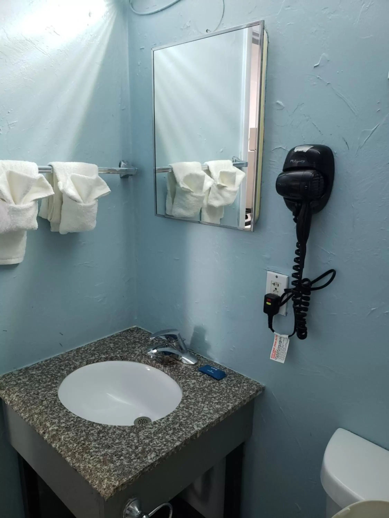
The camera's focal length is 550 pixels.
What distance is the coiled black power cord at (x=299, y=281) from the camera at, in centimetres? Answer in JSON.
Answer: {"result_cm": 137}
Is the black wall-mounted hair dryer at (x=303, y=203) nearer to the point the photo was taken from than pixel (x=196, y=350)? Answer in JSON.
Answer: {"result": true}
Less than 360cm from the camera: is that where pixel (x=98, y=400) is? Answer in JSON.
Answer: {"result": true}
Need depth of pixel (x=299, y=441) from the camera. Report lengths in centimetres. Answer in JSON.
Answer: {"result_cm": 149}
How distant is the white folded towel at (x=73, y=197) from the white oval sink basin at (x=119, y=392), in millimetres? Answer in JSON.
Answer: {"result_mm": 623}
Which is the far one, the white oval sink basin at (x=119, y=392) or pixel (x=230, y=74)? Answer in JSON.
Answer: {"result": "white oval sink basin at (x=119, y=392)"}
